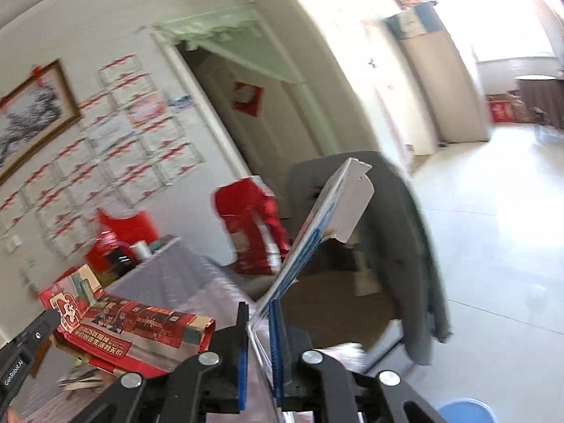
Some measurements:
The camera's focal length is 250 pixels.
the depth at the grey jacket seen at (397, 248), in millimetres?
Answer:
About 517 mm.
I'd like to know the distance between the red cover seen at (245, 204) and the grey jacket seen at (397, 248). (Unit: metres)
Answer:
About 0.734 m.
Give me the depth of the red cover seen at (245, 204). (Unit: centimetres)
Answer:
About 111.8 cm.
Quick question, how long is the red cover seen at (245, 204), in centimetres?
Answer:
About 44.2 cm.
